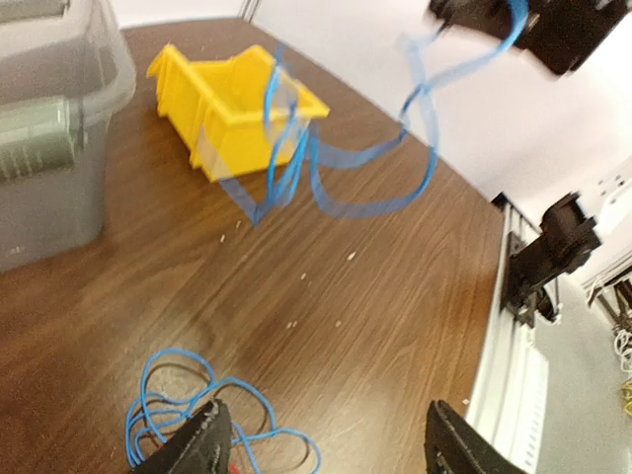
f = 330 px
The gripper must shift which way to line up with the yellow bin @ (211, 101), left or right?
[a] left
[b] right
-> [a] left
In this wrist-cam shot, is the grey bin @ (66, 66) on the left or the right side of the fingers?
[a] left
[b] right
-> [a] left
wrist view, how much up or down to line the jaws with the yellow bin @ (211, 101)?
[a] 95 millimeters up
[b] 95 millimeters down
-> [a] 95 millimeters up
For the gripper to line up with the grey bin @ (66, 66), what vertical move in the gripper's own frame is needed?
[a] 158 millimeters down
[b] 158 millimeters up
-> [b] 158 millimeters up
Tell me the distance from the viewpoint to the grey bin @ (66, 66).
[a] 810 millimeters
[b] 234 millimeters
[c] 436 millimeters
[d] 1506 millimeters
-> [b] 234 millimeters
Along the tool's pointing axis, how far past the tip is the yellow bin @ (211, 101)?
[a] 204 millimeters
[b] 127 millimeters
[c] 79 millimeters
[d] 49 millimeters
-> [a] 204 millimeters
